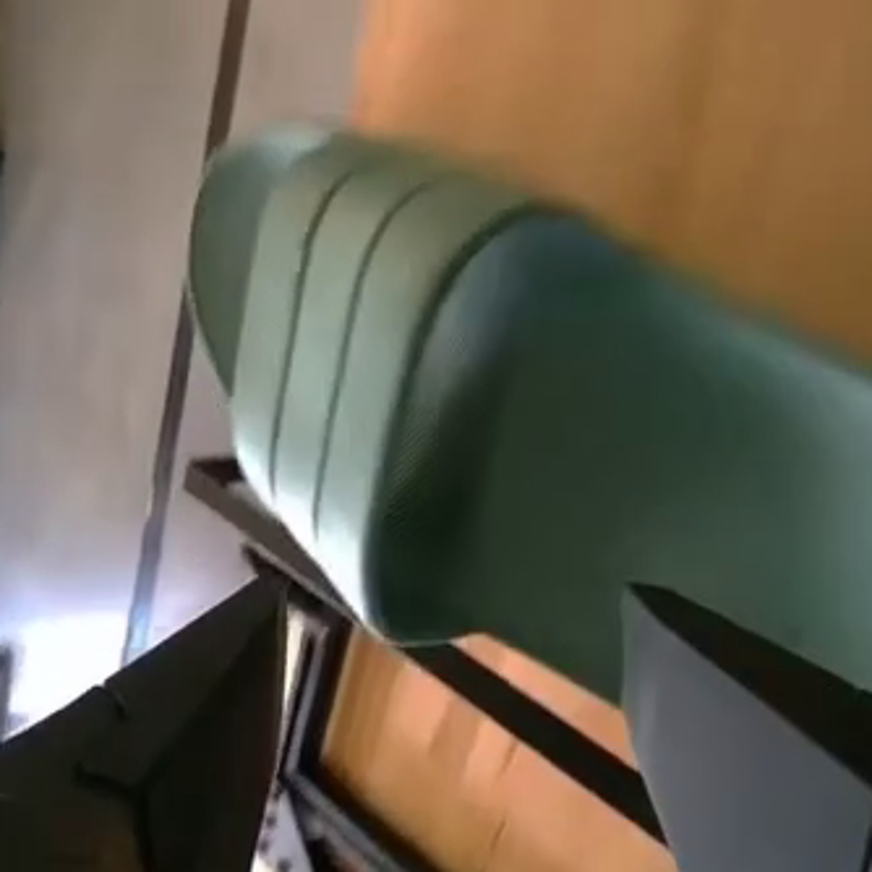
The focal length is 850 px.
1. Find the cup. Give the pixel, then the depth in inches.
no cup visible
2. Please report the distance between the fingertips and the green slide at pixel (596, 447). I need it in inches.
3.4in
